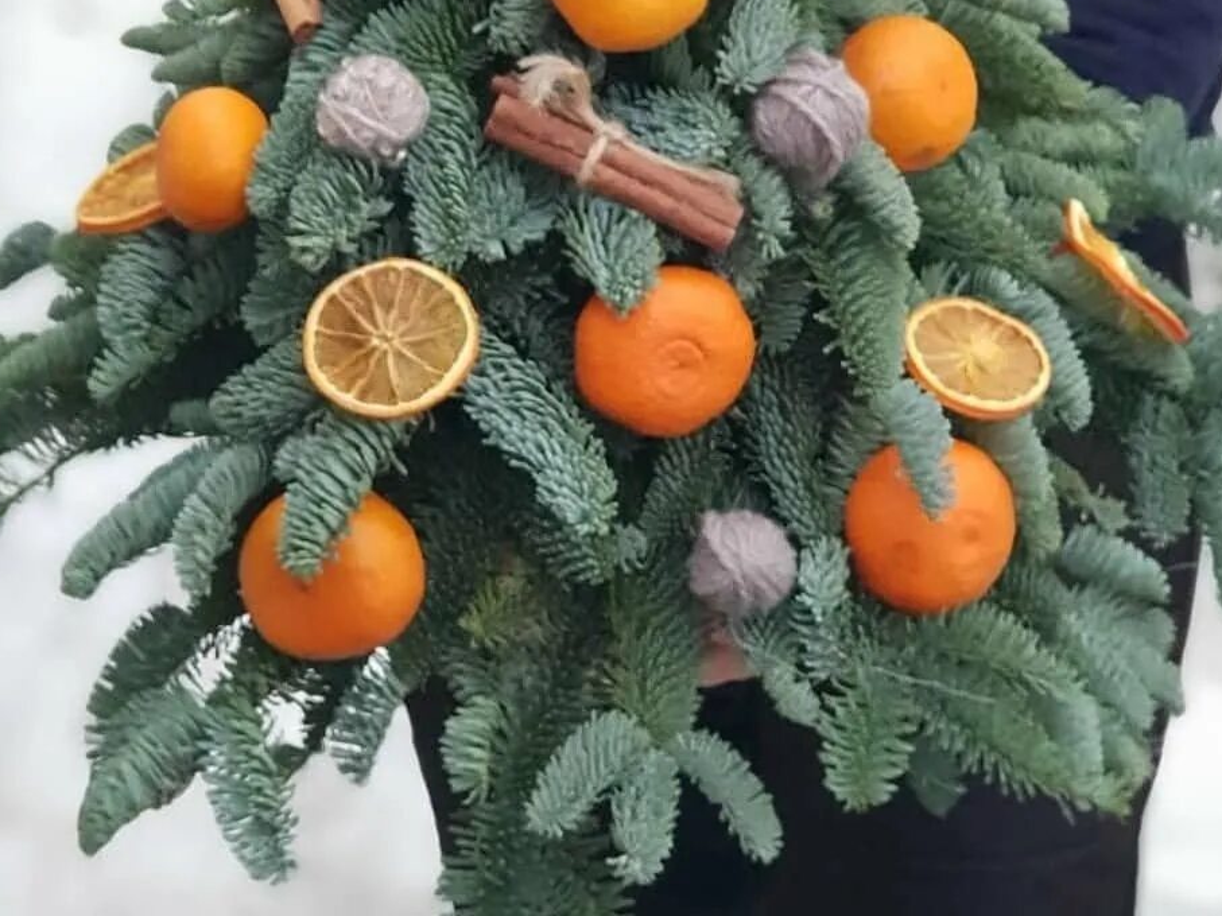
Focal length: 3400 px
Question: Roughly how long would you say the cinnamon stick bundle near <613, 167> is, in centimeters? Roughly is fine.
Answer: around 9 cm

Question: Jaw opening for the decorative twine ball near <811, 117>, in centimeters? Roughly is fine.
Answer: Best guess: 4 cm.

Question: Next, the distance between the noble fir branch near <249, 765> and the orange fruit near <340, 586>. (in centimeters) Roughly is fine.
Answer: 7 cm or so.

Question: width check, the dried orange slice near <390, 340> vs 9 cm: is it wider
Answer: no

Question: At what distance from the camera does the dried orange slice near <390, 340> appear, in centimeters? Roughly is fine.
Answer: Around 106 cm.

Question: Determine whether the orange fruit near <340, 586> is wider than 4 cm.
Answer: yes

